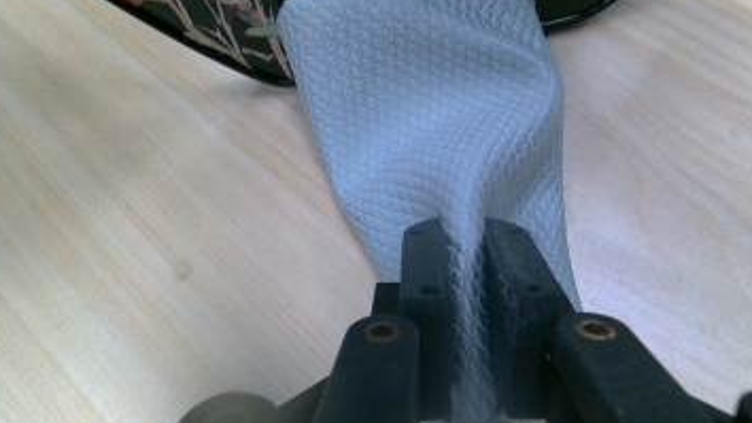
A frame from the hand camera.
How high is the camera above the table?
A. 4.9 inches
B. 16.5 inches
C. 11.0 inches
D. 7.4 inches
A

